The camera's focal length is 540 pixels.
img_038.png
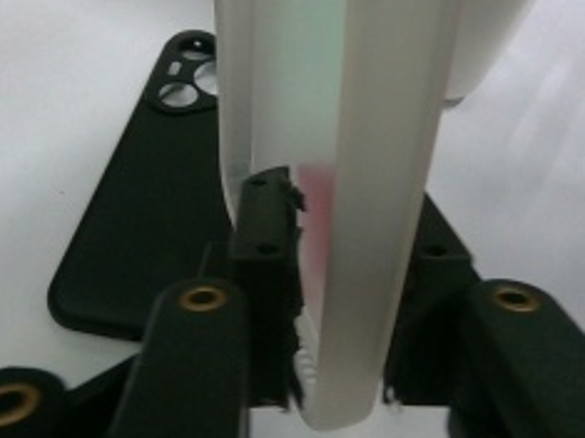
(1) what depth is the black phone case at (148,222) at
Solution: About 20.0 centimetres.
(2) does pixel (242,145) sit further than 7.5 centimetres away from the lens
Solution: Yes.
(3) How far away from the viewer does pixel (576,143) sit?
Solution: About 27.6 centimetres.
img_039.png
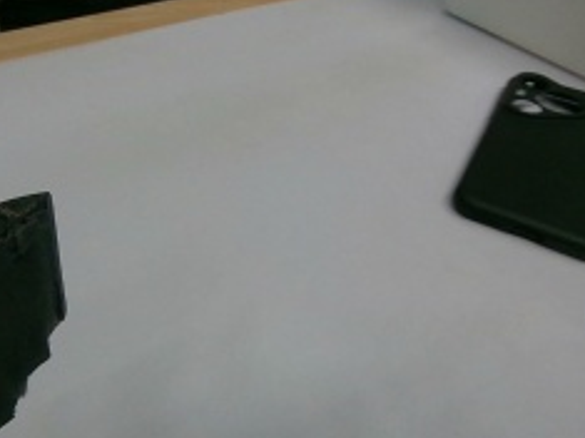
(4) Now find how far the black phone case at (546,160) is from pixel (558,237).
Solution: About 6.2 centimetres.
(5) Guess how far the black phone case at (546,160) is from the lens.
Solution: About 30.4 centimetres.
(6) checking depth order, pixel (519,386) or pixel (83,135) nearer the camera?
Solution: Pixel (519,386).
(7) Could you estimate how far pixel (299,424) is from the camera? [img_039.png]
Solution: About 19.2 centimetres.
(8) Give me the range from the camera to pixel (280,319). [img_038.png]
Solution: About 8.2 centimetres.
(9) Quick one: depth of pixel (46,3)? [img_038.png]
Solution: About 28.9 centimetres.
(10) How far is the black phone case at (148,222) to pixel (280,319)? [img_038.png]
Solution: About 13.0 centimetres.
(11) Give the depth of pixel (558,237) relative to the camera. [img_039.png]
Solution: About 26.1 centimetres.
